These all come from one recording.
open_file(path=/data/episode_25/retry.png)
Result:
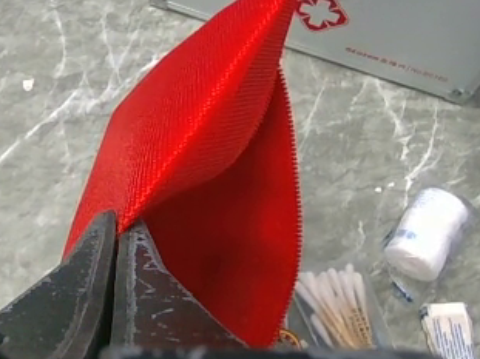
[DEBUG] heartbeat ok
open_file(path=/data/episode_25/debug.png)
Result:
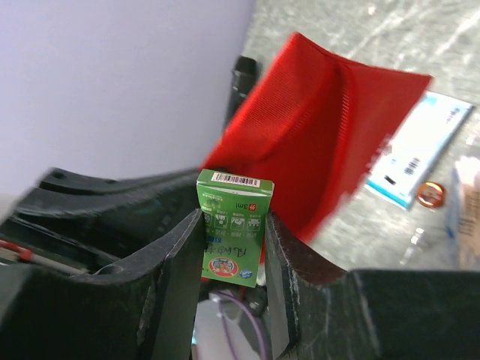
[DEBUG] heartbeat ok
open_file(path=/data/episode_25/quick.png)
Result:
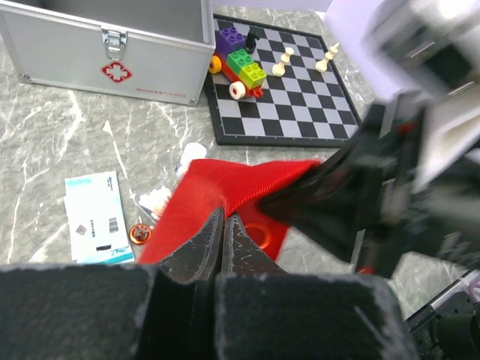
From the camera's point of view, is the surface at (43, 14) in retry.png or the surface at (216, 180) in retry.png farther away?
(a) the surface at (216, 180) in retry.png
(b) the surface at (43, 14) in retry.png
(b) the surface at (43, 14) in retry.png
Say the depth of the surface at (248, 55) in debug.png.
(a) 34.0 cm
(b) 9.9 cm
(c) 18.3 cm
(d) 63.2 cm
(d) 63.2 cm
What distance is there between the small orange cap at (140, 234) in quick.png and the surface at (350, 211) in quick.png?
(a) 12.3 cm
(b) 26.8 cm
(b) 26.8 cm
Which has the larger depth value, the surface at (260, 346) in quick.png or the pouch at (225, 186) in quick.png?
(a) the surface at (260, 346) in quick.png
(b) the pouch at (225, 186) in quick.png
(b) the pouch at (225, 186) in quick.png
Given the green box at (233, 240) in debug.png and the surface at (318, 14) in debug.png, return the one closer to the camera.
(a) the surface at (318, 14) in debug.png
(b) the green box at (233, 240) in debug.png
(b) the green box at (233, 240) in debug.png
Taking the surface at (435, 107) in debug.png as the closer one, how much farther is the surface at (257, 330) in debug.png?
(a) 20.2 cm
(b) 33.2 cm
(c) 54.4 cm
(a) 20.2 cm
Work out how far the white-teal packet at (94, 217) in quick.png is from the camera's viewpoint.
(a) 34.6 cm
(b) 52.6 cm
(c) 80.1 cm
(a) 34.6 cm
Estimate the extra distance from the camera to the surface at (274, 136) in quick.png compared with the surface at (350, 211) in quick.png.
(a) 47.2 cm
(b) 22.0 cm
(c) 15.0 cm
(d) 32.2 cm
(d) 32.2 cm
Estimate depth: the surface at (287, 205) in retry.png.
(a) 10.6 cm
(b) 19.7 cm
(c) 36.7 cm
(b) 19.7 cm
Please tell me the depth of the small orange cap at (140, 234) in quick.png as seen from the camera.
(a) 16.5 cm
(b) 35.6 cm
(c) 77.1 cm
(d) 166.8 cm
(b) 35.6 cm
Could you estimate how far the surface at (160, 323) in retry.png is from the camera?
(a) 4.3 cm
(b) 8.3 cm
(b) 8.3 cm
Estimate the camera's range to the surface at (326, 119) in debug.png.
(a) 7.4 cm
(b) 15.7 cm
(b) 15.7 cm
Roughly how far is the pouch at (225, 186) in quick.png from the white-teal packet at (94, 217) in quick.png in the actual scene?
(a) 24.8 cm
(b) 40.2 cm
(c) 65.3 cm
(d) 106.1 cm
(a) 24.8 cm
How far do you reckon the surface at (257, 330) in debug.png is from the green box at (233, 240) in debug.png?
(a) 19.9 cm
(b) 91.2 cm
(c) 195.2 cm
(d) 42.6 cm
(d) 42.6 cm
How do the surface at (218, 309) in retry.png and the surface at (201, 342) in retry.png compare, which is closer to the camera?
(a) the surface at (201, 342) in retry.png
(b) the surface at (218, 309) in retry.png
(a) the surface at (201, 342) in retry.png
